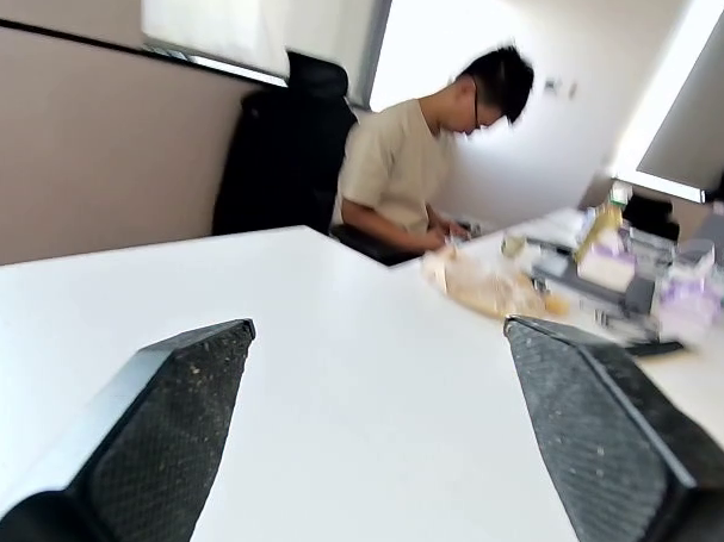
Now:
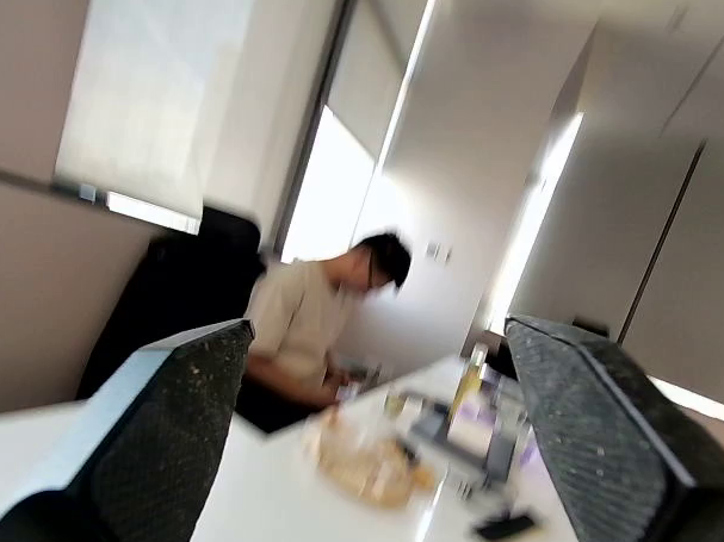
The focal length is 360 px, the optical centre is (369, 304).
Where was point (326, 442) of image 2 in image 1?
[450, 270]
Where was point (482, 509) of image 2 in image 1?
[623, 333]
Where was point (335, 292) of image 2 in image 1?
[436, 135]
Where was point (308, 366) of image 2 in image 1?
[410, 215]
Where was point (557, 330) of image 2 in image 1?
on the gripper
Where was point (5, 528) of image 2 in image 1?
on the gripper
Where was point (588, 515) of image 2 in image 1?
on the gripper
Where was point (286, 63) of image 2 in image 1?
out of view
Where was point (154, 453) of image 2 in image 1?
on the gripper
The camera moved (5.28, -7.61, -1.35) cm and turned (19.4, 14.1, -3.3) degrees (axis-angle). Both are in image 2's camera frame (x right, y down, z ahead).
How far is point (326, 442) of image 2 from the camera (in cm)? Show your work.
Same point in image 1: (450, 270)
Lens distortion: small
Corrected for the turn = (450, 270) rotated by (-19.4, -14.1, 3.3) degrees = (358, 396)
Disparity in y = 396 - 442 = -46 px
Pixels from centre = 396 - 304 = 92 px
Depth = (focal length * move down - pixels from centre * move ahead) / disparity = (360 * (-7.61) - 92 * (-1.35)) / (-46) = (-2739.6 - (-124.2)) / (-46) = -2615.4 / (-46) = 56.9 cm
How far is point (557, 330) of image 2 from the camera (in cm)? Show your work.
Same point in image 1: it moves with the camera, so can't triangulate
Estimated depth: about 7.7 cm
